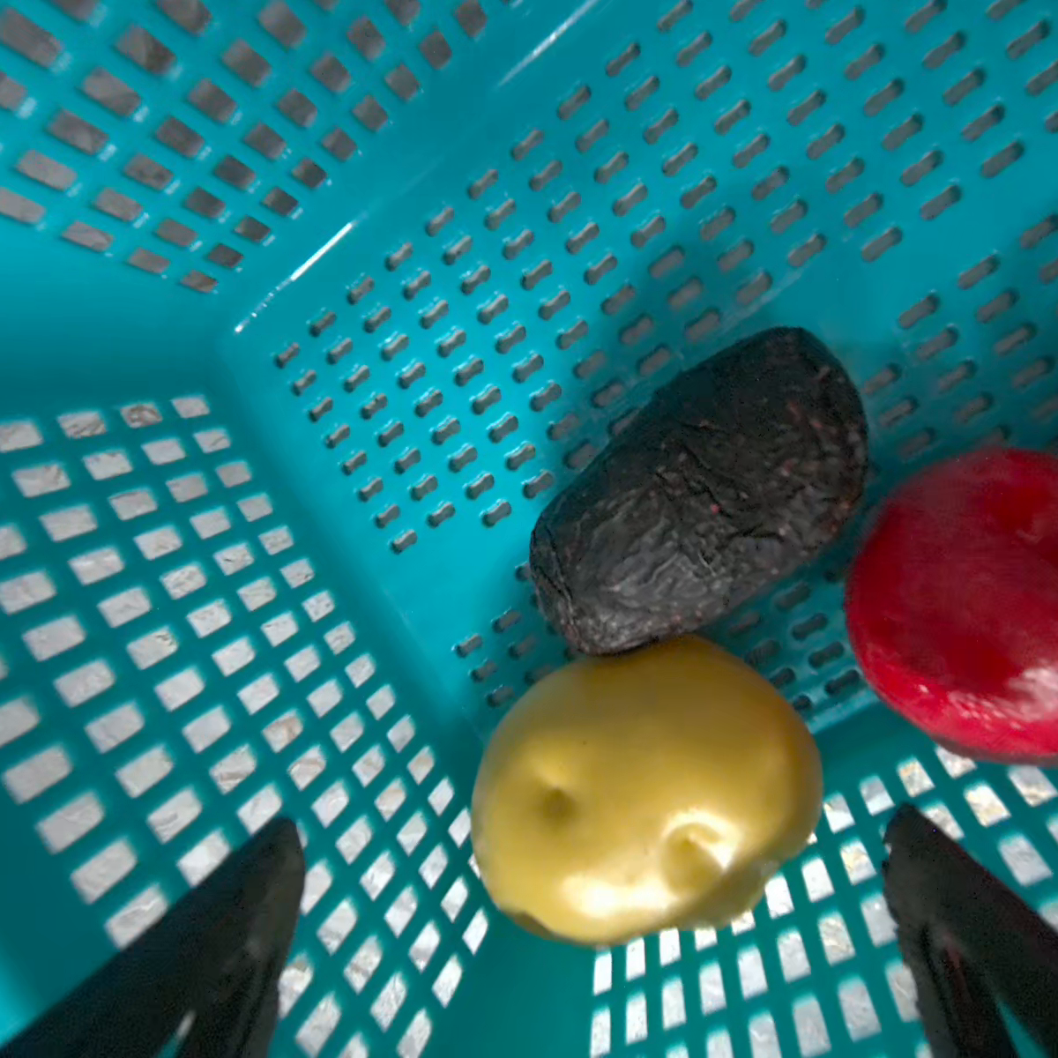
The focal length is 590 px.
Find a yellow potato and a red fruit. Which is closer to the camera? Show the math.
Yellow potato: pixel (648, 784), depth ≈ 12.6 cm
Red fruit: pixel (1018, 614), depth ≈ 10.5 cm
Comparison: 10.5 < 12.6
Closer: red fruit
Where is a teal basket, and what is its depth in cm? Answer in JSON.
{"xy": [236, 288], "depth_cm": 16.5}
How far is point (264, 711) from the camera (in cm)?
14.4
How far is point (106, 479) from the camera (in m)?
0.140
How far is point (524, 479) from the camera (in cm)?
17.2
